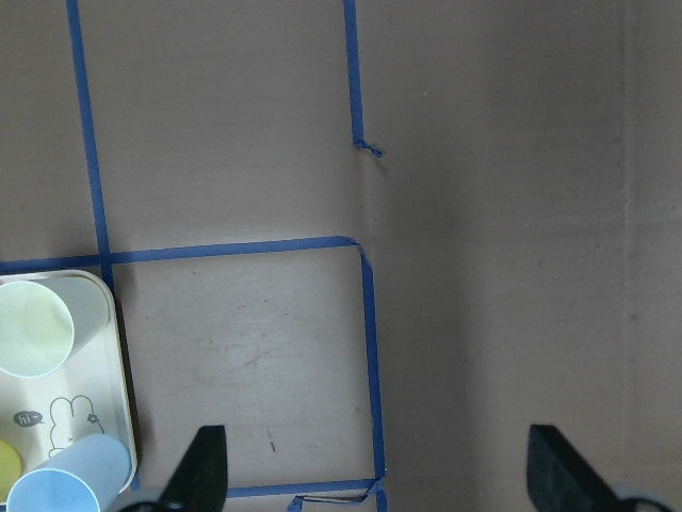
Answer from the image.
Question: I need the distance between the fingertips and the pale green cup at (37,325). Roughly is fine.
Answer: 17 in.

